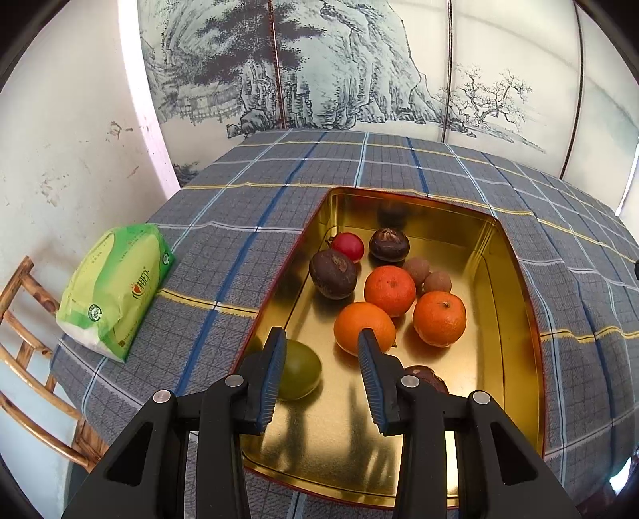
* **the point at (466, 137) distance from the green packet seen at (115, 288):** 863 mm.
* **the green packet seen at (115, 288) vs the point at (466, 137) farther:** The point at (466, 137).
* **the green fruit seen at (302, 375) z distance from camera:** 132 mm.
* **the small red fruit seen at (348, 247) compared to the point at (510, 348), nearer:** The point at (510, 348).
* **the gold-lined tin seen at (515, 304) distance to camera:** 145 mm.
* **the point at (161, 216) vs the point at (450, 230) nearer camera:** The point at (450, 230).
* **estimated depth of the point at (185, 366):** 160 mm.
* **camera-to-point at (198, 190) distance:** 365 mm.
